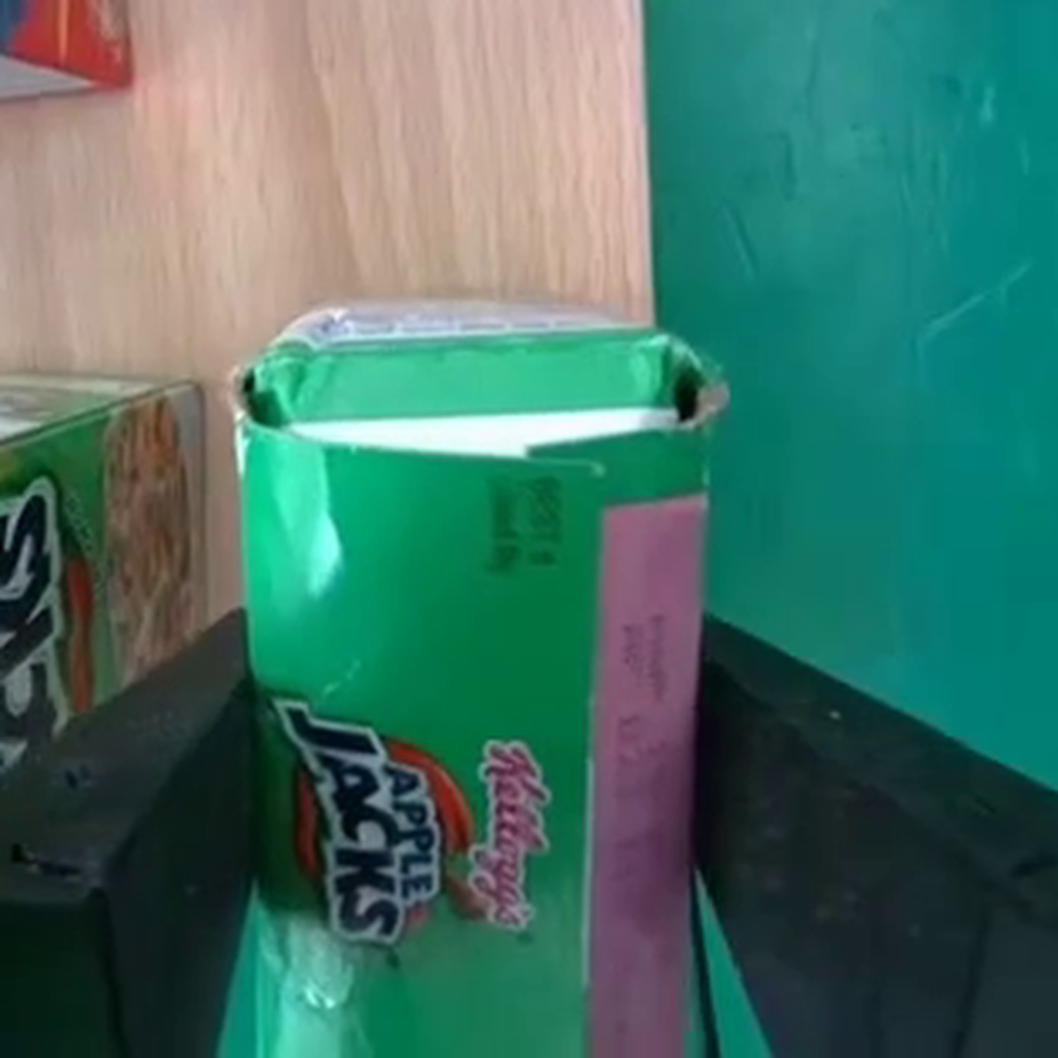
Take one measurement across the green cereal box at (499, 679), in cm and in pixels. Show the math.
True size ≈ 3.5 cm
Endpoints: (256, 679), (694, 679)
Size in the image = 694 − 256 = 438 px
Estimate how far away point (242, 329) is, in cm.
21.0
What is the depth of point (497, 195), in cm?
19.5
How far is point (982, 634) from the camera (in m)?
0.238
